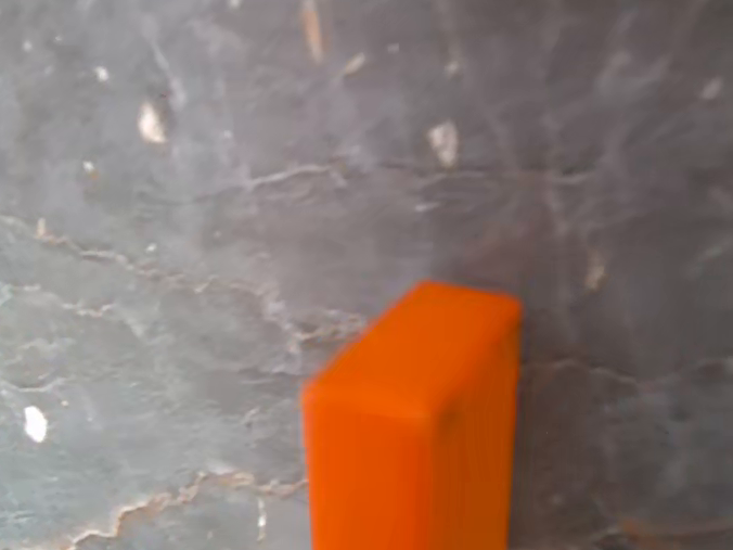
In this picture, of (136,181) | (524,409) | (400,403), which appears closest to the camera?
(400,403)

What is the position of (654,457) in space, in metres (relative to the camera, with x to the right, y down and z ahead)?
(0.036, 0.021, 0.088)

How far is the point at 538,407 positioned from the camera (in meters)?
0.093

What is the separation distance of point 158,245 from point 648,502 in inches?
3.16

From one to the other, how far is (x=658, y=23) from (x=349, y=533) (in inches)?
2.30

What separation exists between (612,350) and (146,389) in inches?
3.20

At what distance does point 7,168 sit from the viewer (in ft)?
0.421

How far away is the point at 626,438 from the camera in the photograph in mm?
89

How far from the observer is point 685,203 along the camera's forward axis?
78 millimetres

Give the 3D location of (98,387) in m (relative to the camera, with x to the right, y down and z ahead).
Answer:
(-0.049, 0.020, 0.136)

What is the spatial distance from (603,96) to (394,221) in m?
0.030

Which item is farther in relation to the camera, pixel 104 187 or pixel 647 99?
pixel 104 187

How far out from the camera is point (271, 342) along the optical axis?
112mm

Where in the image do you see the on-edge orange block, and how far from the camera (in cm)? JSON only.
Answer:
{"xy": [407, 495], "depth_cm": 7.1}

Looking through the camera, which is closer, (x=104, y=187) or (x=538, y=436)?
(x=538, y=436)

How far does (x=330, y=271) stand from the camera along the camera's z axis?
0.337 ft

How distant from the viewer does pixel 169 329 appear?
0.122m

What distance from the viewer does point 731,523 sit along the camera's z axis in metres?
0.086
